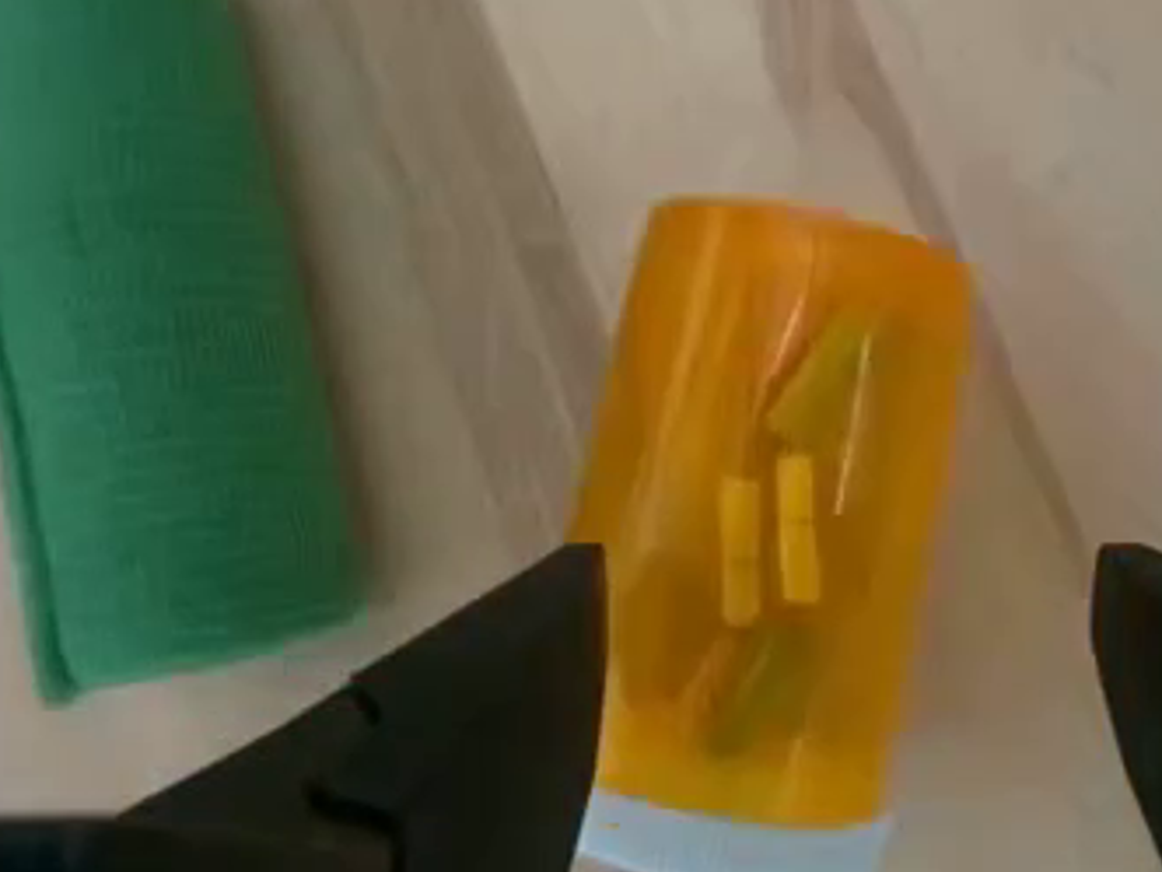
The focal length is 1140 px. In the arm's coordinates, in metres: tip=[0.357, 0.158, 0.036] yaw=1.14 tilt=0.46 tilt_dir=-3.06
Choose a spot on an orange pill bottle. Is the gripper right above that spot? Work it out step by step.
Orange pill bottle: at (785, 548)
Spot straight below the gripper: (847, 585)
Offset right in the image ≈ -0.006 m
Offset up in the image ≈ 0.004 m
Image right, in the arm's axes = (cos(yaw), sin(yaw)) = (cos(1.14), sin(1.14)) = (0.418, 0.909)
Image up, in the arm's axes = (-sin(yaw), cos(yaw)) = (-0.909, 0.418)
Move = offset right × image right + offset up × image up = -0.006 × (0.418, 0.909) + 0.004 × (-0.909, 0.418) = (-0.006, -0.004) m
Goal = tip + move = (0.357, 0.158) + (-0.006, -0.004) = (0.351, 0.154) m
Length of the move = √((-0.006)² + (-0.004)²) = 0.007 m
Lined up (within 0.02 m)? 0.007 < 0.02, so yes
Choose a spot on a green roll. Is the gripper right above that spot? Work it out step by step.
Green roll: at (120, 250)
Spot straight below the gripper: (847, 585)
Offset right in the image ≈ -0.088 m
Offset up in the image ≈ 0.036 m
Image right, in the arm's axes = (cos(yaw), sin(yaw)) = (cos(1.14), sin(1.14)) = (0.418, 0.909)
Image up, in the arm's axes = (-sin(yaw), cos(yaw)) = (-0.909, 0.418)
Move = offset right × image right + offset up × image up = -0.088 × (0.418, 0.909) + 0.036 × (-0.909, 0.418) = (-0.070, -0.065) m
Goal = tip + move = (0.357, 0.158) + (-0.070, -0.065) = (0.287, 0.093) m
Length of the move = √((-0.070)² + (-0.065)²) = 0.096 m
Lined up (within 0.02 m)? 0.096 ≥ 0.02, so no
